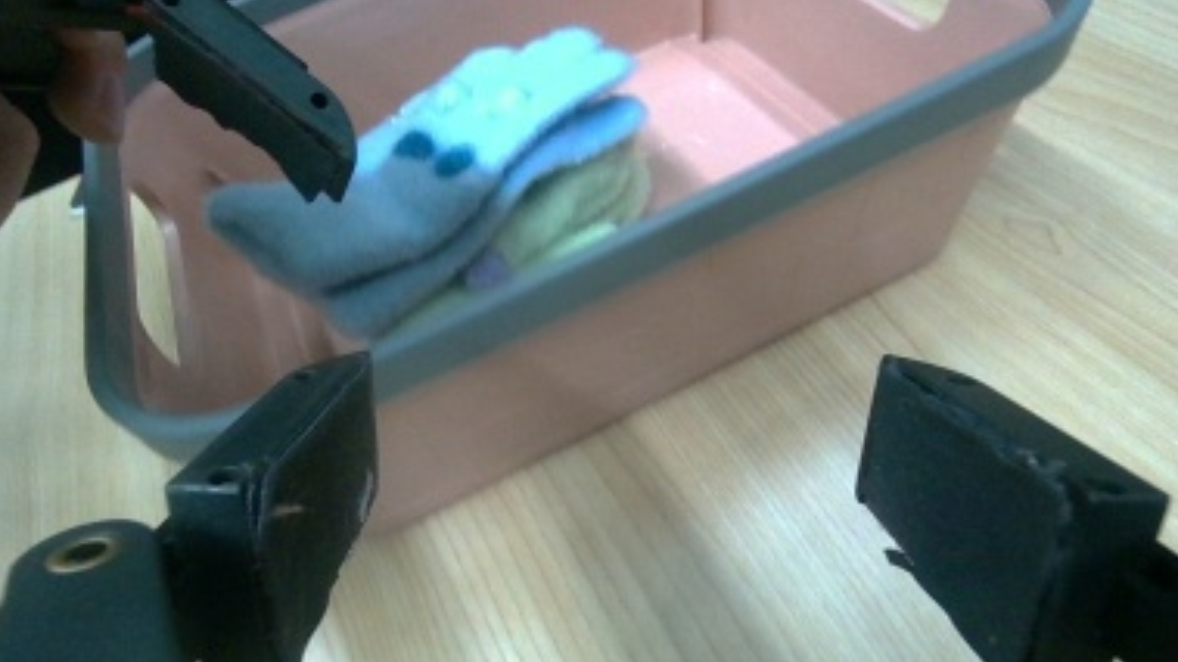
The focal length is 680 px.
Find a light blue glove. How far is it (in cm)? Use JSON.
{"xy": [436, 156], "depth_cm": 20.0}
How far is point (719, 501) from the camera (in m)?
0.20
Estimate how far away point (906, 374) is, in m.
0.09
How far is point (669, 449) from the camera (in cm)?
21.4
